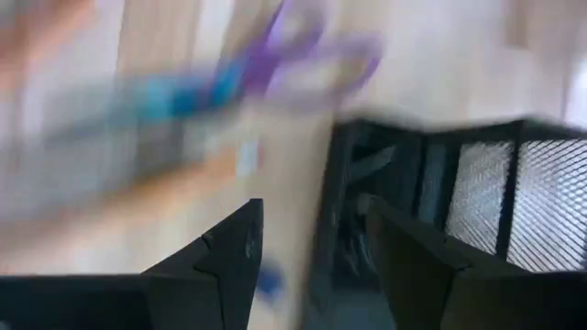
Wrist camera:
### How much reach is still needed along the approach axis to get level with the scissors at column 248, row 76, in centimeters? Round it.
10

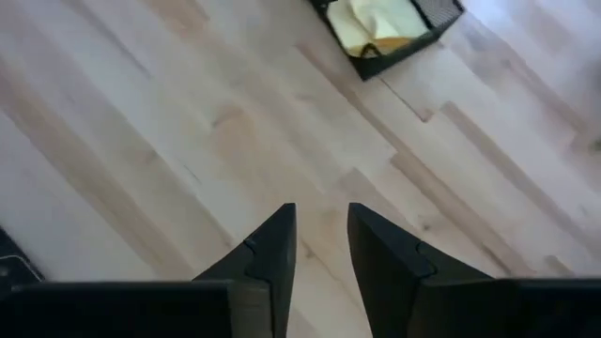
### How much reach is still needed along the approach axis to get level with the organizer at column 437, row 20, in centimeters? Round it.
27

